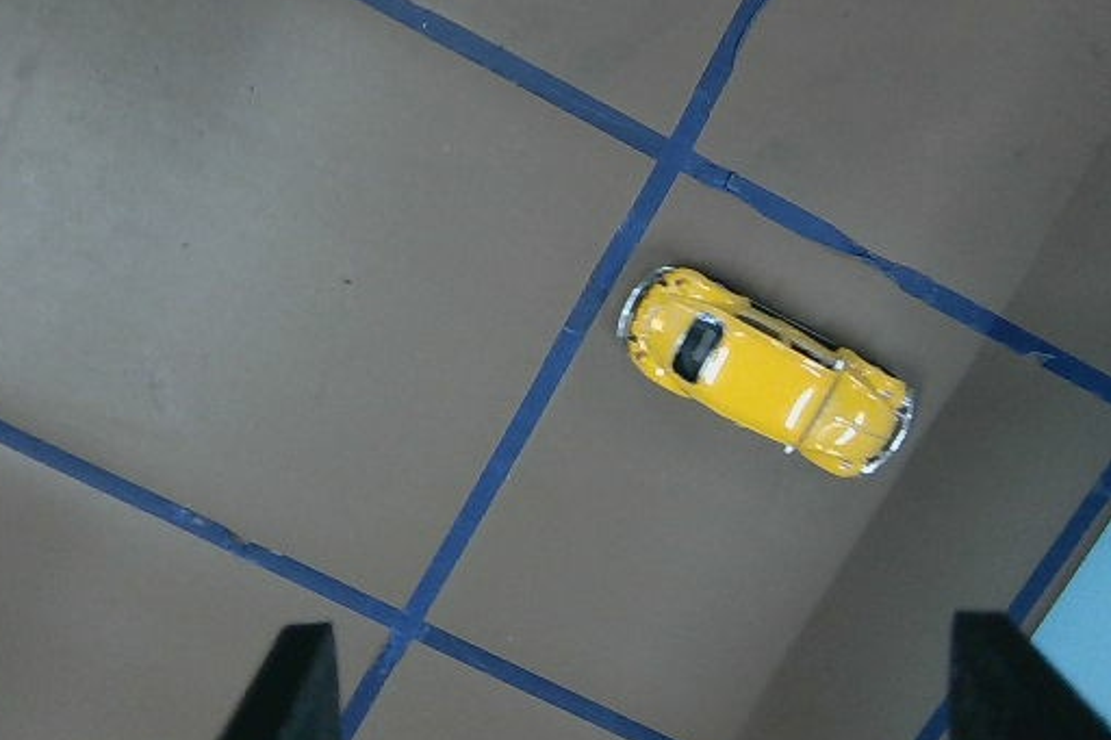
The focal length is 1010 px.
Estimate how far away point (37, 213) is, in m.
0.413
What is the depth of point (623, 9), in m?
0.398
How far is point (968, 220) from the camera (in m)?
0.417
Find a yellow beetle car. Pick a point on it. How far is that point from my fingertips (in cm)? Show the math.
Where the fingertips would meet: at (636, 641), depth: about 16.0 cm
Yellow beetle car: at (710, 343), depth: about 40.9 cm
Ahead = object depth - fingertip depth = 40.9 - 16.0 = 24.9 cm
Right of the fingertips: about 4.8 cm
Down from the fingertips: about -3.1 cm
Straight-line distance = sqrt(ahead^2 + right^2 + down^2) = sqrt(24.9^2 + 4.8^2 + (-3.1)^2) = 25.5 cm
